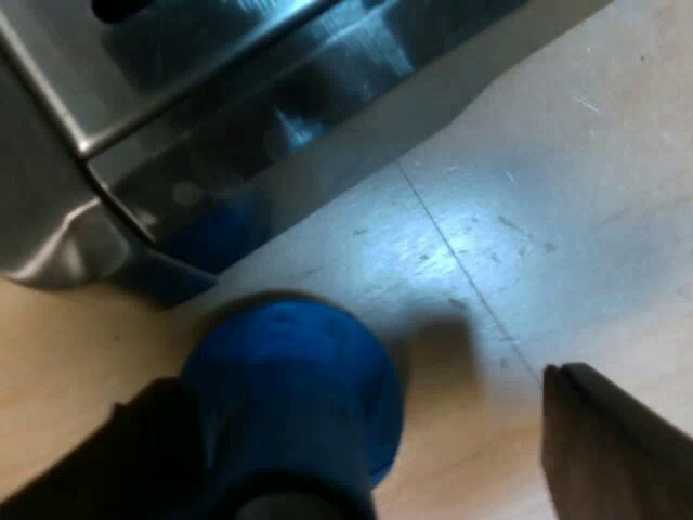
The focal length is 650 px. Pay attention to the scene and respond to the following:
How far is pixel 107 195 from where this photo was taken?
0.092 metres

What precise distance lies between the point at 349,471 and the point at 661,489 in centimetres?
3.9

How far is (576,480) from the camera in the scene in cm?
10.5

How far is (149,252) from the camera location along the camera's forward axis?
10.0 centimetres

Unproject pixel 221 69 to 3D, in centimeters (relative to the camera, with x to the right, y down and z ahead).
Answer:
(-1.8, -2.8, 9.0)

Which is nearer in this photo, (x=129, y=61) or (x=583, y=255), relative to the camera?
(x=129, y=61)

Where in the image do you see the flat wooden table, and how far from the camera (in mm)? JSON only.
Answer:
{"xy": [606, 163], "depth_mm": 155}

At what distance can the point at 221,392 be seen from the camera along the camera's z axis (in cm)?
12.6

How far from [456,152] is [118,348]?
89 mm

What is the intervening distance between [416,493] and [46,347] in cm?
9.2

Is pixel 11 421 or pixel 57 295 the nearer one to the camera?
pixel 57 295

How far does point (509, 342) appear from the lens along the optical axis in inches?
6.20

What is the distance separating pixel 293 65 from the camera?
0.302 ft

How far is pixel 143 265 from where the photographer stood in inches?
3.99

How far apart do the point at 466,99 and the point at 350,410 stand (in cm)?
6.2

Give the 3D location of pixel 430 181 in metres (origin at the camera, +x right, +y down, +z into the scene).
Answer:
(0.017, -0.022, 0.152)

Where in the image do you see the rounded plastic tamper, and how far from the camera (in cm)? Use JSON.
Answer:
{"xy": [287, 401], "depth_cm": 10.8}

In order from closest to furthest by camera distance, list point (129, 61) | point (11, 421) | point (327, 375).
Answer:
point (129, 61) < point (327, 375) < point (11, 421)

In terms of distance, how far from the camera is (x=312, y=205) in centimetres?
12.7
